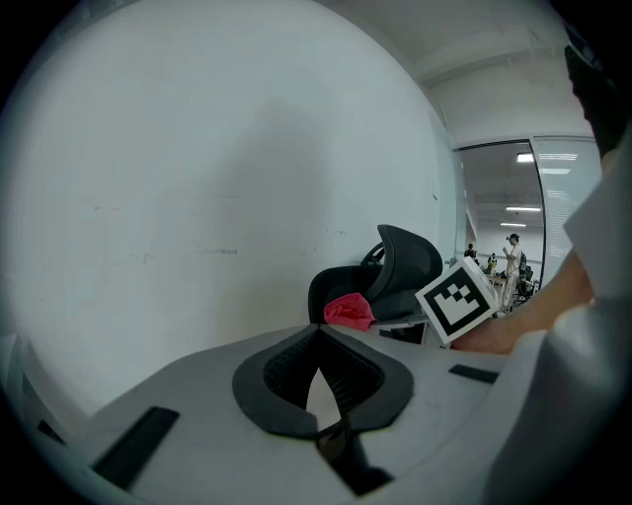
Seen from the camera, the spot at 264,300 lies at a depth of 285 millimeters.
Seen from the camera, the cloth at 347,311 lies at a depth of 227 millimeters.
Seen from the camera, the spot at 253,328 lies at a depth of 274 millimeters.
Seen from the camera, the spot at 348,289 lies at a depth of 313 millimeters.
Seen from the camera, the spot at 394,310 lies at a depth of 384 millimeters.
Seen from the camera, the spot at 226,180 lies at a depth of 235 millimeters.
